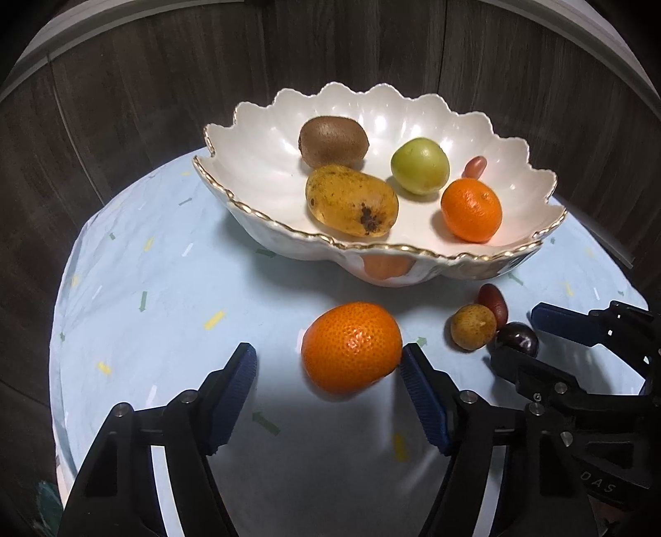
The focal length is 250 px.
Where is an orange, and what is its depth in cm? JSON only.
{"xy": [352, 345], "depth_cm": 9.3}
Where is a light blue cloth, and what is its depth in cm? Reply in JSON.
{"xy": [354, 466], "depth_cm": 9.4}
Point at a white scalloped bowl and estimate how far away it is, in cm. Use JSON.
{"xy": [255, 170], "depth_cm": 19.4}
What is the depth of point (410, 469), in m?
0.091
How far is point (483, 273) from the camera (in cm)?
10.6
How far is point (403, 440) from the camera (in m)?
0.101
